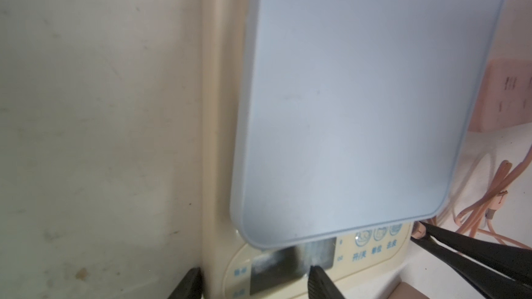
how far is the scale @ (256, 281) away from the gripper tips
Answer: The fingertips are 0.3 in from the scale @ (256, 281).
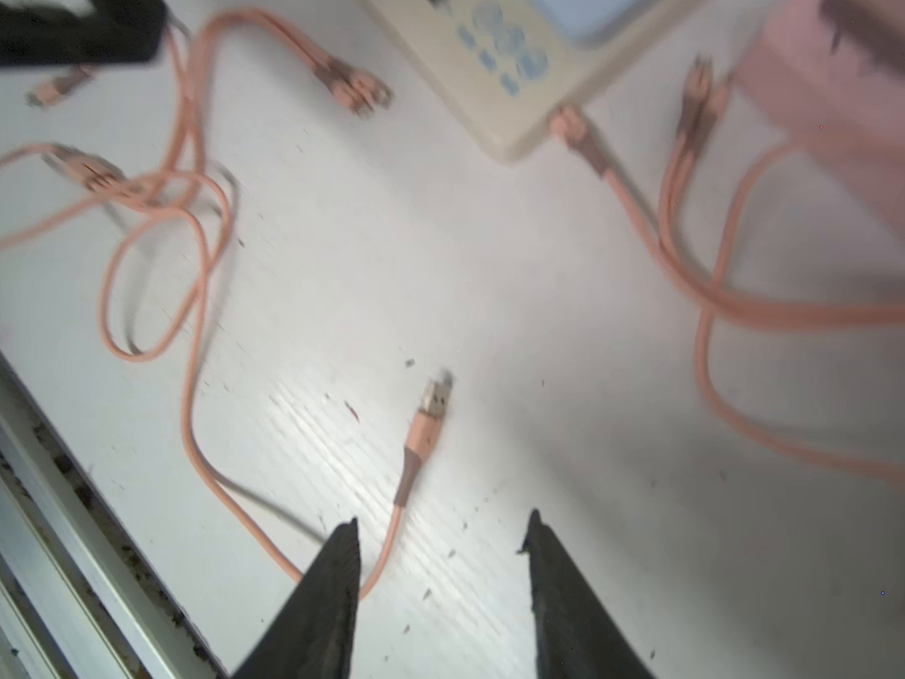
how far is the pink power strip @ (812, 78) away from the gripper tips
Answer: The fingertips are 7.6 in from the pink power strip @ (812, 78).
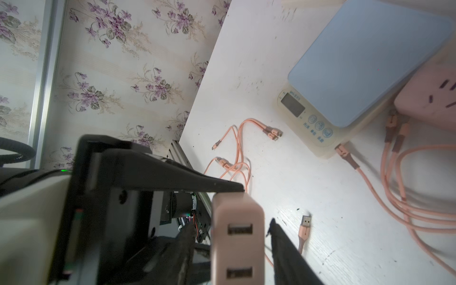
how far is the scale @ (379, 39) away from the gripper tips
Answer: The fingertips are 9.9 in from the scale @ (379, 39).
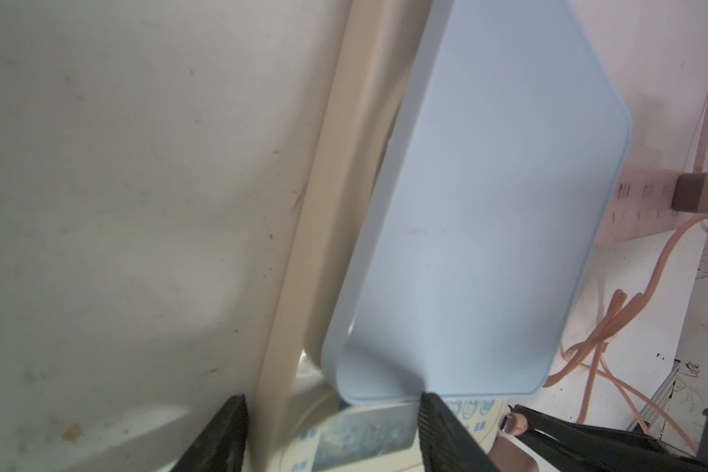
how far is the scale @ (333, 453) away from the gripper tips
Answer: The fingertips are 0.5 in from the scale @ (333, 453).
